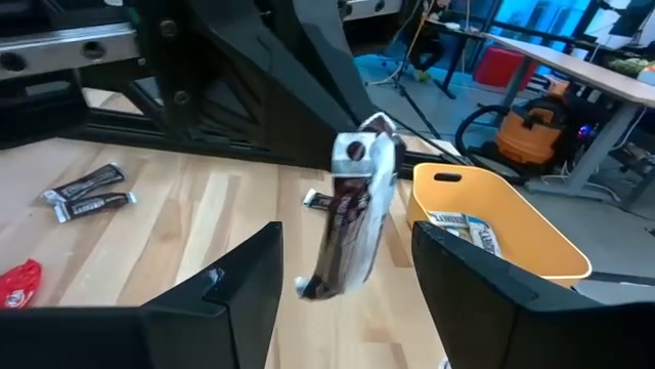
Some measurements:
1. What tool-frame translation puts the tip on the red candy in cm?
left: 26.5 centimeters, down: 11.7 centimeters, forward: 13.3 centimeters
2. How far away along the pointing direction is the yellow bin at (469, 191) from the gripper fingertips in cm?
approx. 36.5 centimeters
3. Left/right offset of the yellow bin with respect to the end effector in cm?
right: 20.0 centimeters
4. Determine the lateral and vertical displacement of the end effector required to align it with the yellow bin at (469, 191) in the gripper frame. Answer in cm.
right: 20.0 centimeters, down: 13.0 centimeters
